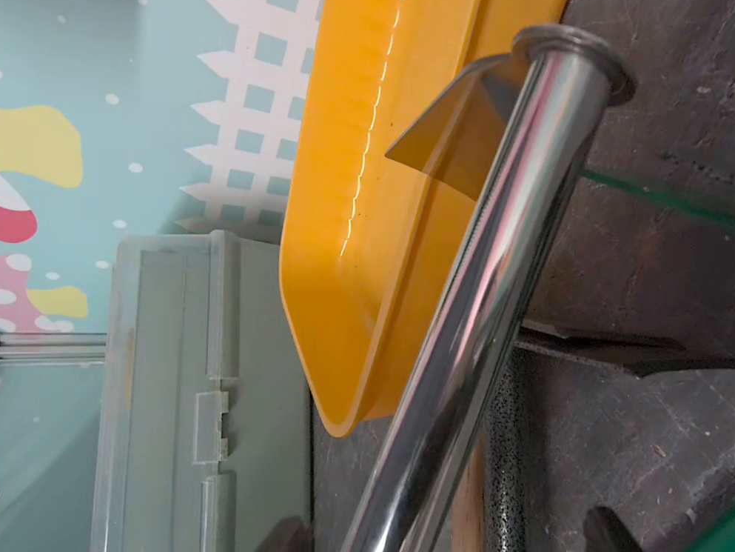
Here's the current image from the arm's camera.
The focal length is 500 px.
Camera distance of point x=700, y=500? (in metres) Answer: ~0.181 m.
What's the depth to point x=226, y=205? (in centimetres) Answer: ~71.9 cm.
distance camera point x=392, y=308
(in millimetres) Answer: ~285 mm.
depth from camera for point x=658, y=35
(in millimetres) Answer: ~209 mm.
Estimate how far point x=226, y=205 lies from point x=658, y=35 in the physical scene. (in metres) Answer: ~0.602 m.
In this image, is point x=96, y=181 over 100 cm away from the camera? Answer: Nope.
